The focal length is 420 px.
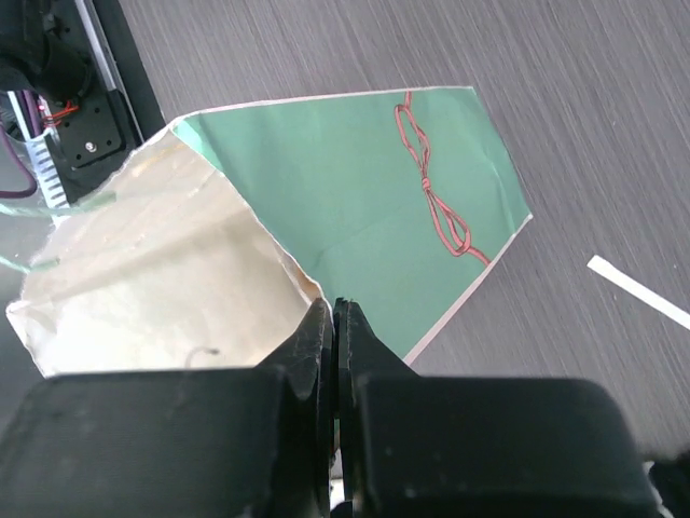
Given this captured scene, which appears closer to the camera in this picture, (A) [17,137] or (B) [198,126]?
(B) [198,126]

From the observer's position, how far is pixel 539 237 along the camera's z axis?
1.407 feet

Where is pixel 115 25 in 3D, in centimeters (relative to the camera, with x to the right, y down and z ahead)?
(-26.7, -26.9, 48.3)

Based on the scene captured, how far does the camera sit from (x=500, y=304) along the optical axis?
433mm

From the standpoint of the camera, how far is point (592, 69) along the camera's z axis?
1.387 feet

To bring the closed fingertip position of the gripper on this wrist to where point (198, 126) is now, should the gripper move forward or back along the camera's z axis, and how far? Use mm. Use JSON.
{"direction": "back", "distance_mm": 32}

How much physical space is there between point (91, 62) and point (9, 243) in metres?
0.234

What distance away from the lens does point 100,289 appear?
0.839ft

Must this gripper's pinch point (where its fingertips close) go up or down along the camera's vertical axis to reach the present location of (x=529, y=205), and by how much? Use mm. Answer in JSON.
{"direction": "up", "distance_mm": 72}

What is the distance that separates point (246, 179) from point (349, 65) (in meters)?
0.376

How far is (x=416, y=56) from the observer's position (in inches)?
17.43

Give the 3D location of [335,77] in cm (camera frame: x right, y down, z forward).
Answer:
(-1.2, -19.5, 45.3)

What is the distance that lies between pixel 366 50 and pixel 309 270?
1.275ft

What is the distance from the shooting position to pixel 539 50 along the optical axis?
1.406ft

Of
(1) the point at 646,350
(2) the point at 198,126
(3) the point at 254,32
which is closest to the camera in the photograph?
(2) the point at 198,126

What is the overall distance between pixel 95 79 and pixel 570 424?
0.578 meters

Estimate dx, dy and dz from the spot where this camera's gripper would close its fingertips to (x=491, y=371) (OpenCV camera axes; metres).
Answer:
(0.152, 0.099, 0.285)

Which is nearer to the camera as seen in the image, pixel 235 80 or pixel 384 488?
pixel 384 488

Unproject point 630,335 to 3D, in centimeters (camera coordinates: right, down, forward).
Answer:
(28.4, 7.7, 41.9)

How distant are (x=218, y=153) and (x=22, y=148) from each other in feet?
1.707

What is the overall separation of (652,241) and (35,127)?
2.266ft

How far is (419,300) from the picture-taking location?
0.180m

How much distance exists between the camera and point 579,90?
0.424 metres

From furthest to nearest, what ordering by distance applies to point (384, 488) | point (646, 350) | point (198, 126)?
1. point (646, 350)
2. point (198, 126)
3. point (384, 488)

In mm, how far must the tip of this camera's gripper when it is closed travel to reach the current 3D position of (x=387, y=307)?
22

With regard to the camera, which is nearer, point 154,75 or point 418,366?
point 418,366

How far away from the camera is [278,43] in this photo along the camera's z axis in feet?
1.509
